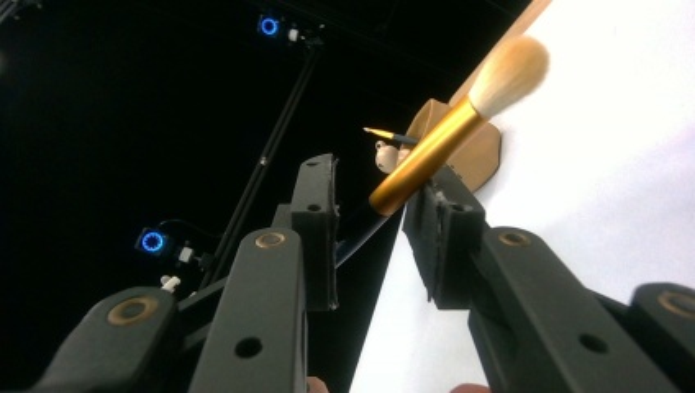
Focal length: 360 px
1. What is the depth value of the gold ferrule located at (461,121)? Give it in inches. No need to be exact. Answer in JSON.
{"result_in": 3}
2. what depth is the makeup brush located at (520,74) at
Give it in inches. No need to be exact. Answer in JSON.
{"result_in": 3}
